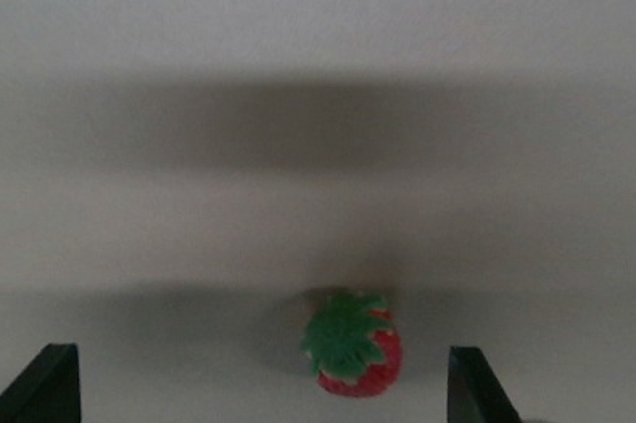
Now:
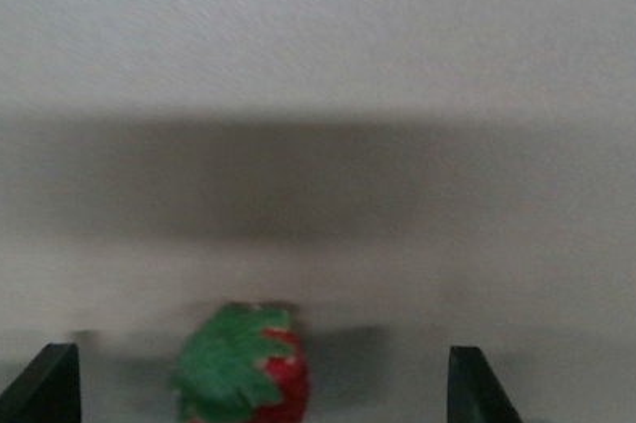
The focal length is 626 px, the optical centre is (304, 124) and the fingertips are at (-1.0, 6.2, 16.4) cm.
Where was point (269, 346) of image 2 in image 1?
[375, 323]
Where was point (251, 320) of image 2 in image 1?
[360, 303]
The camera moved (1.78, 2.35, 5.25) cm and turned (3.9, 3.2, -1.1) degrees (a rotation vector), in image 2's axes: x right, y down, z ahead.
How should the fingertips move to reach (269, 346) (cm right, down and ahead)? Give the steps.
In image 1: (375, 323)
Lens distortion: small
With the camera's turn undone = (375, 323) rotated by (-3.9, -3.2, 1.1) degrees = (337, 371)
Parallax in x = 337 - 269 = 68 px
Pixels from centre = 337 - 304 = 33 px
Depth = (focal length · move right - pixels from centre · move ahead) / parallax = (626 · 1.78 - 33 · 5.25) / 68 = (1114.28 - 173.25) / 68 = 941.03 / 68 = 13.8 cm
Right of the camera = (x - centre x) · depth / focal length = (269 - 304) · 13.8 / 626 = -0.8 cm
Down from the camera = (y - centre y) · depth / focal length = (346 - 124) · 13.8 / 626 = 4.9 cm
From the fingertips = (right, down, depth) - fingertips = (-0.8, 4.9, 13.8) - (-1.0, 6.2, 16.4) = (0.2, -1.3, -2.6) cm
Between the fingers? maybe
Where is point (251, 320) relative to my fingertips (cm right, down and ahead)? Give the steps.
In image 1: (360, 303)
Lens distortion: small
With the camera's turn undone = (360, 303) rotated by (-3.9, -3.2, 1.1) degrees = (322, 350)
Parallax in x = 322 - 251 = 71 px
Pixels from centre = 322 - 304 = 18 px
Depth = (focal length · move right - pixels from centre · move ahead) / parallax = (626 · 1.78 - 18 · 5.25) / 71 = (1114.28 - 94.5) / 71 = 1019.78 / 71 = 14.4 cm
Right of the camera = (x - centre x) · depth / focal length = (251 - 304) · 14.4 / 626 = -1.2 cm
Down from the camera = (y - centre y) · depth / focal length = (320 - 124) · 14.4 / 626 = 4.5 cm
From the fingertips = (right, down, depth) - fingertips = (-1.2, 4.5, 14.4) - (-1.0, 6.2, 16.4) = (-0.2, -1.7, -2.0) cm
Between the fingers? no
